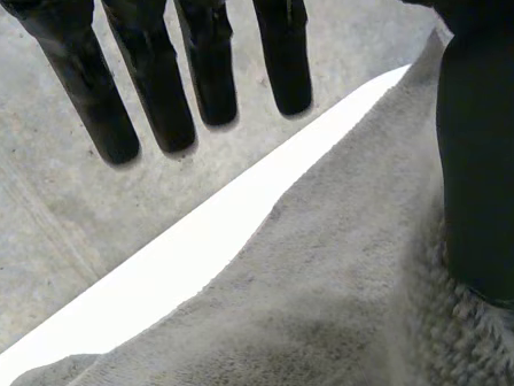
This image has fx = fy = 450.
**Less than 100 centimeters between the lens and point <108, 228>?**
yes

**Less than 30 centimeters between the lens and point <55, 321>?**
no

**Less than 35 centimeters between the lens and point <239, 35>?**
no

